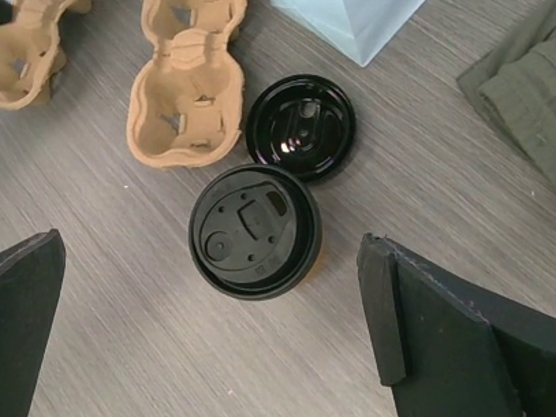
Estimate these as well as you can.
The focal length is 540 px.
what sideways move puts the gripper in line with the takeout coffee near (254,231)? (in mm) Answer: 24mm right
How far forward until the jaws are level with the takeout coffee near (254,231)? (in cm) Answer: 11.1cm
